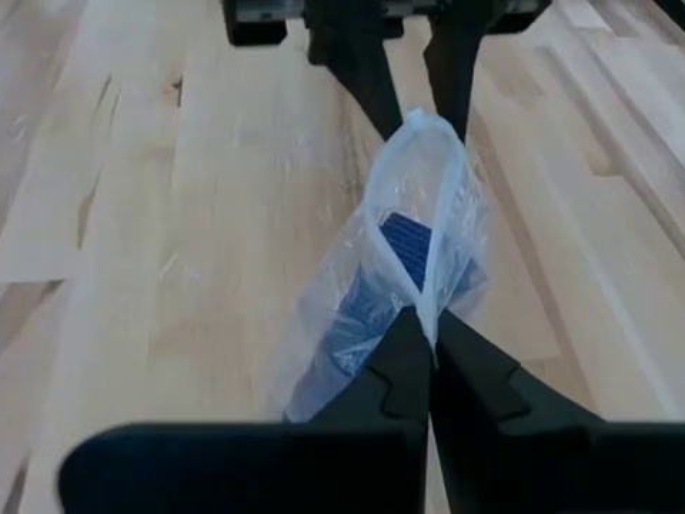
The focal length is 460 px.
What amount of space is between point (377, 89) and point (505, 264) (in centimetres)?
13.6

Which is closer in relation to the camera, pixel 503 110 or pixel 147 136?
pixel 147 136

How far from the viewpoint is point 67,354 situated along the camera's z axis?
0.241 metres

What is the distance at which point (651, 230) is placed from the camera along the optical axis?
12.33 inches

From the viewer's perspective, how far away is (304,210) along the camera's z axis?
1.002 feet

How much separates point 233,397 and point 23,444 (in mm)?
89

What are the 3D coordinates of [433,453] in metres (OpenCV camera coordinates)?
(0.044, 0.094, 0.219)

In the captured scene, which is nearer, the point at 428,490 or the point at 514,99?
the point at 428,490

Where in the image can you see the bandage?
(406, 246)

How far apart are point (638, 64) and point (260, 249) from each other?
0.430 meters

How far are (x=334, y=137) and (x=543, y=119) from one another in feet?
0.591

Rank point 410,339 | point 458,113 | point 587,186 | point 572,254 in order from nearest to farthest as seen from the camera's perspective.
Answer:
1. point 410,339
2. point 458,113
3. point 572,254
4. point 587,186

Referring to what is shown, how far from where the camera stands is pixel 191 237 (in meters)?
0.288

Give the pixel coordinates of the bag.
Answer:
[427,291]

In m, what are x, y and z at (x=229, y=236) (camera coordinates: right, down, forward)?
(-0.068, -0.013, 0.290)

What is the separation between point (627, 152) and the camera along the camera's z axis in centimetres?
36.3

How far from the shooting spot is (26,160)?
1.038 feet

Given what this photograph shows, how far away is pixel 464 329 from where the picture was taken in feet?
0.297

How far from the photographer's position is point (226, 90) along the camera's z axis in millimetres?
373
